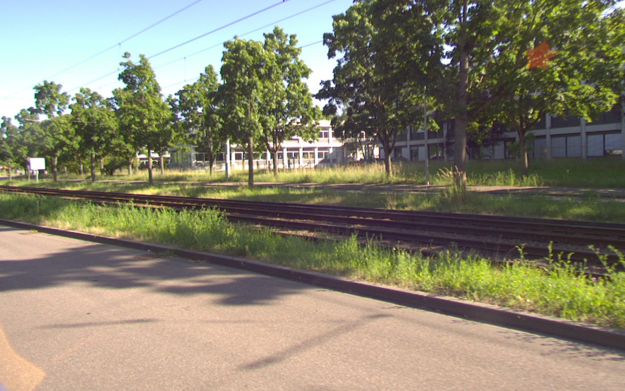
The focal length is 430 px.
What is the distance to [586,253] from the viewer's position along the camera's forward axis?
23.5 feet

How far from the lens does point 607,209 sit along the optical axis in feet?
35.1

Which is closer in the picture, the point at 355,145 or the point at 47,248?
the point at 47,248

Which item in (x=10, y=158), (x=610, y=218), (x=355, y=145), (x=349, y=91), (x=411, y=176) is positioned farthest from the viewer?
(x=10, y=158)

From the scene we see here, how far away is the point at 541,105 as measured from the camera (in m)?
22.4

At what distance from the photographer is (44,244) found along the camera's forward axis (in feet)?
31.9

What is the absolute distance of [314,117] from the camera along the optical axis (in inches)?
1631

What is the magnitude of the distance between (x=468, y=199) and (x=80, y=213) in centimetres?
1213

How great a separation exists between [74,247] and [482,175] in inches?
1214

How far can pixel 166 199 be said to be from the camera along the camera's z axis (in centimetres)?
2560

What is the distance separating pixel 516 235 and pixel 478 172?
93.4 ft

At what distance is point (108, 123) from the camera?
38.0 metres

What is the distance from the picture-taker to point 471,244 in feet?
28.2

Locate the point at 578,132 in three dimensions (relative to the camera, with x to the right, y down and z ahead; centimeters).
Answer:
(2641, -602, 4132)

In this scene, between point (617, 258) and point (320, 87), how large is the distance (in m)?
26.8

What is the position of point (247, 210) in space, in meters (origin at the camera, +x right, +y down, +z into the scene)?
(-2.38, 0.53, 16.14)

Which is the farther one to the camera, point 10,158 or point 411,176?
point 10,158

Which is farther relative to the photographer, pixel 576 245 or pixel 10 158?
pixel 10 158

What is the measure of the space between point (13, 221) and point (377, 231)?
1107 cm

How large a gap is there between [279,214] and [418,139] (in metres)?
50.2

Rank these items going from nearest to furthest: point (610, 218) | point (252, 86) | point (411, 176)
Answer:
point (610, 218), point (252, 86), point (411, 176)

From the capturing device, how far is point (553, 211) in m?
11.9

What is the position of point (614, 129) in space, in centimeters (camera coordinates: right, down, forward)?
(2800, -592, 3846)
